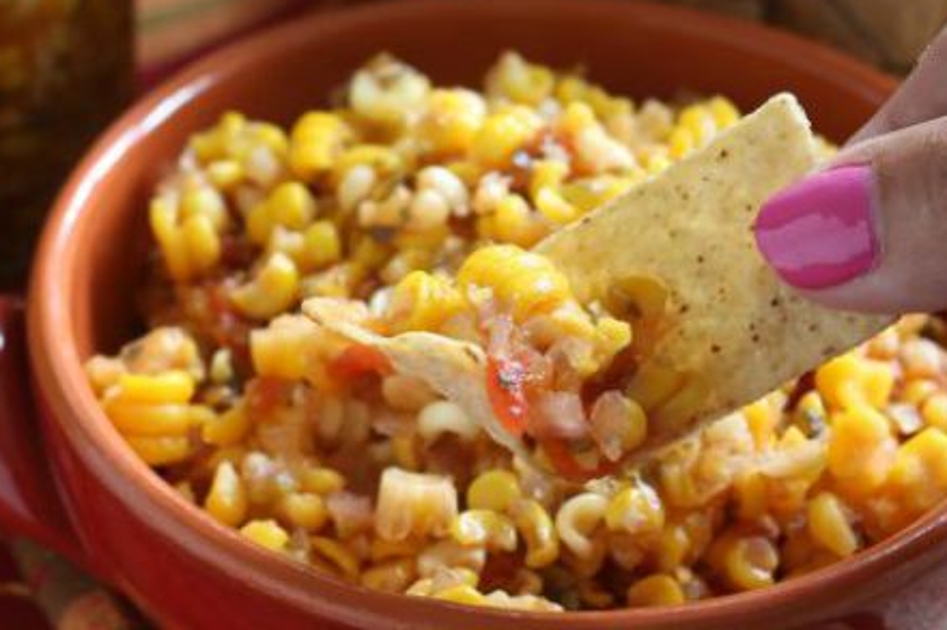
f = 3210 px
Q1. Need the bowl interior at pixel (444, 52)'s length. Report lengths in millimeters. Tell me briefly.
A1. I'd say 131 mm.

Q2. Of the chip with salsa on it at pixel (631, 310) and the bowl interior at pixel (444, 52), which has the smaller depth? Tell me briefly.
A2. Closer: the chip with salsa on it

